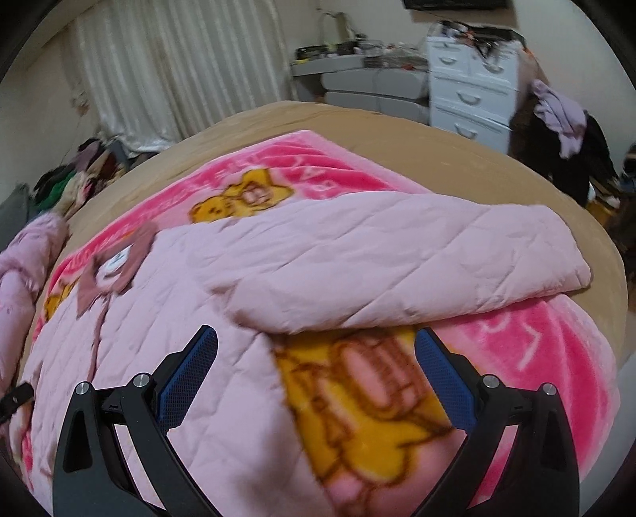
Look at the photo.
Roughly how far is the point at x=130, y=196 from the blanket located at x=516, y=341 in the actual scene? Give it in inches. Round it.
~46 in.
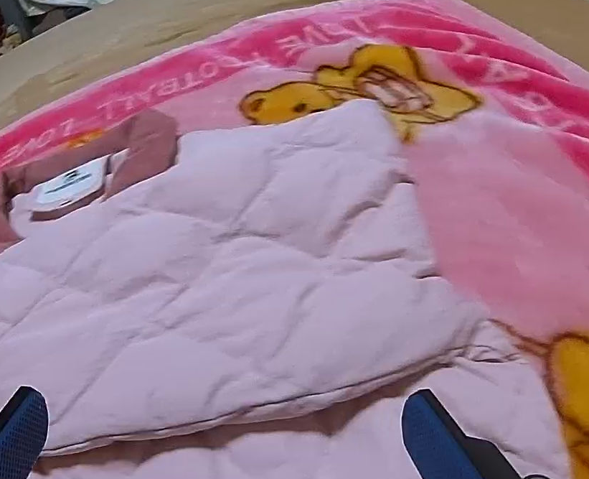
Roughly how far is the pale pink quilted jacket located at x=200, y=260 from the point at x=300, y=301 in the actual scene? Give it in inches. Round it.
~3 in.
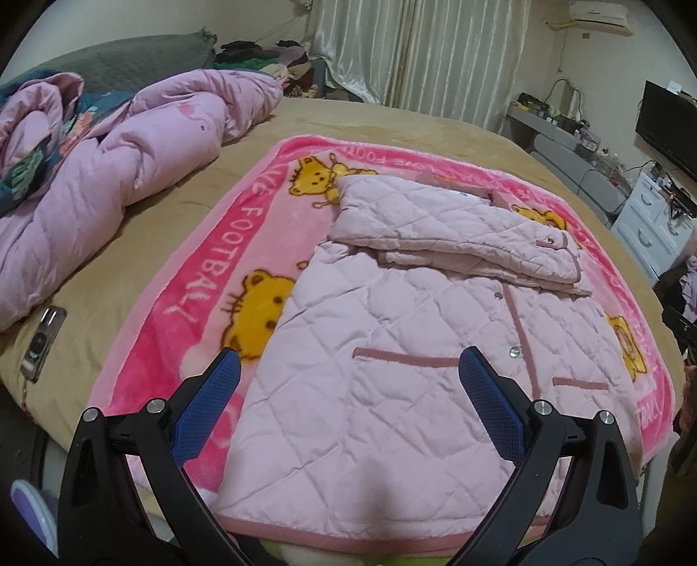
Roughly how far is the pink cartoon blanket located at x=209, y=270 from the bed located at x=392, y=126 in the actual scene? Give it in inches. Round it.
~41 in.
